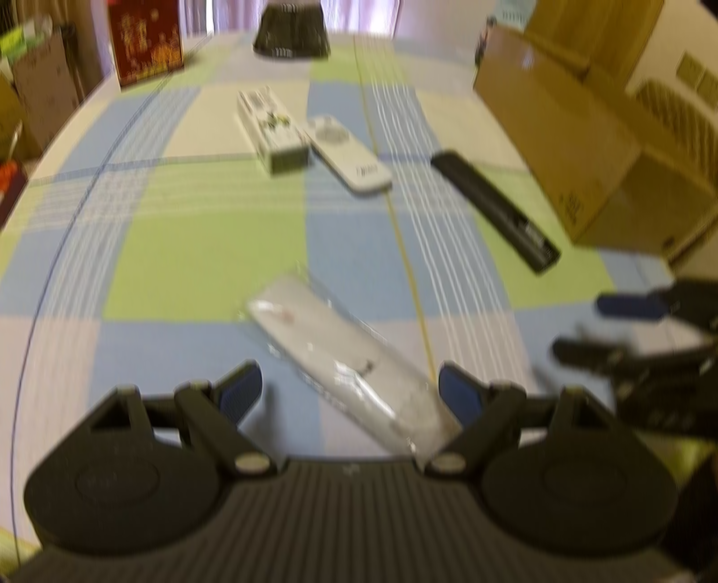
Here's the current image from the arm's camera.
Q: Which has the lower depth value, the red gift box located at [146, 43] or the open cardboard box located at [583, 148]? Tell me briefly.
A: The open cardboard box is closer.
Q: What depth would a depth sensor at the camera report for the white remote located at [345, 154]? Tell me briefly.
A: Roughly 278 millimetres.
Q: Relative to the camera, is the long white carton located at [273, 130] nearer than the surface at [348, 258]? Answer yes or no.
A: no
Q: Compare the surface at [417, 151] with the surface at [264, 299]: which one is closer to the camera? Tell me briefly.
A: The nearer one is the surface at [264, 299].
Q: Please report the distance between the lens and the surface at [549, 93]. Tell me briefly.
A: Roughly 275 millimetres from the viewpoint.
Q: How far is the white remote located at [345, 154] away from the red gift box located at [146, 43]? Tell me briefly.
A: roughly 367 millimetres
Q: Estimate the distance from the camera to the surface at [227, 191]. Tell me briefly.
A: Depth: 256 millimetres.
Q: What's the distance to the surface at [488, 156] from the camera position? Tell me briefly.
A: Its depth is about 336 millimetres.
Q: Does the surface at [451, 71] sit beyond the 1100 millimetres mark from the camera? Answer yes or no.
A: no
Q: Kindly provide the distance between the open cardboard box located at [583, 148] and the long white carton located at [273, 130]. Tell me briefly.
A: Estimated: 291 millimetres.
